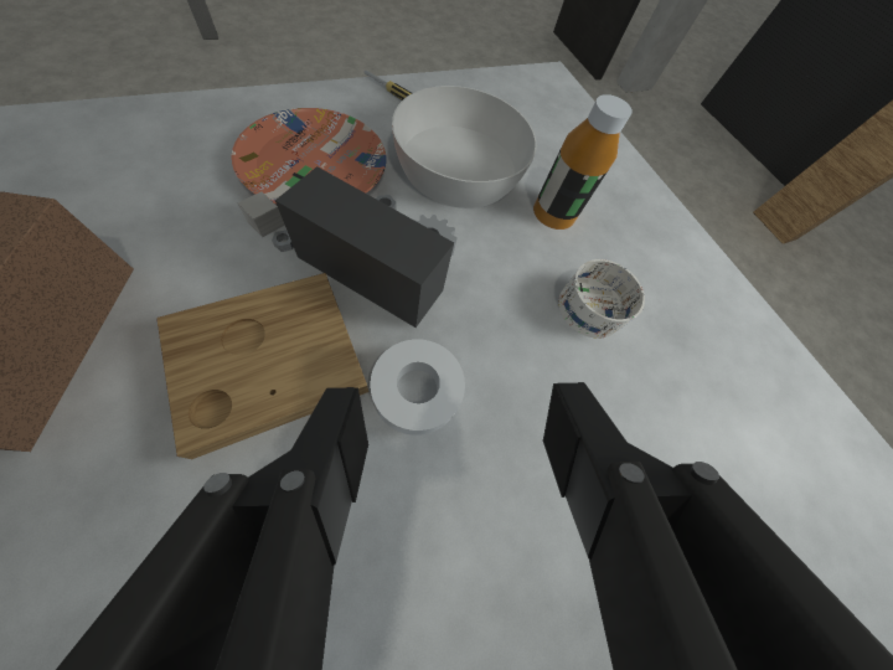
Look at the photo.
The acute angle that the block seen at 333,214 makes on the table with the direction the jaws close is 32°.
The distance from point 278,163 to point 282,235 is 0.10 metres.
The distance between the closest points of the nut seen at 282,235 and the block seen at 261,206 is 0.01 metres.
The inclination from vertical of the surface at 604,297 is 90°.
